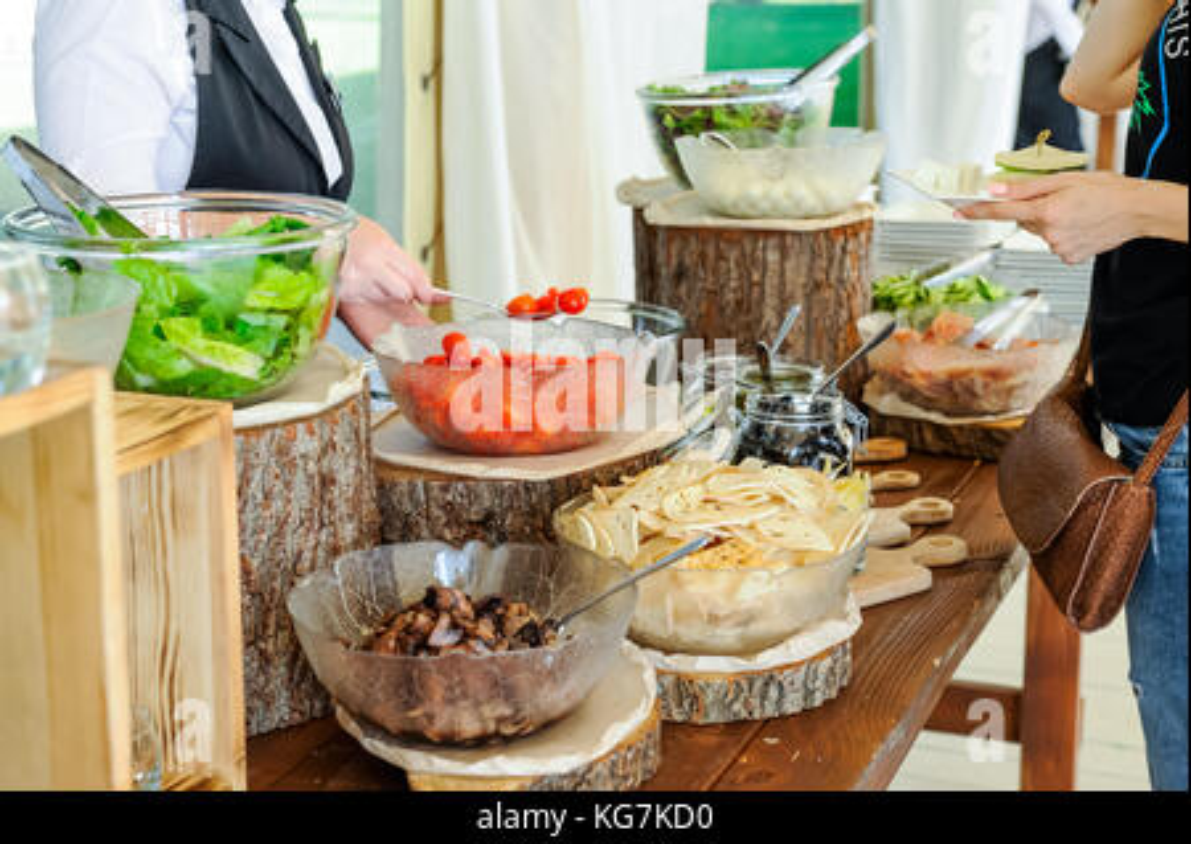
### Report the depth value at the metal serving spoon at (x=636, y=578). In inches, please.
Approx. 72.7 in.

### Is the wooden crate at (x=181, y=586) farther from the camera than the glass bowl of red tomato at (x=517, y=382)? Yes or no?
No.

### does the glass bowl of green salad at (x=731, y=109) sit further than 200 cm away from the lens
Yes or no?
Yes.

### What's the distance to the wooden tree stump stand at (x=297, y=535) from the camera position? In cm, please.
Approx. 191.4 cm.

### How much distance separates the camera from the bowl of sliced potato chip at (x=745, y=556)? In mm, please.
Approx. 1916 mm.

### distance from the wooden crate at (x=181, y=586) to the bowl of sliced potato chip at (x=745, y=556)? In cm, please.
Approx. 48.0 cm.

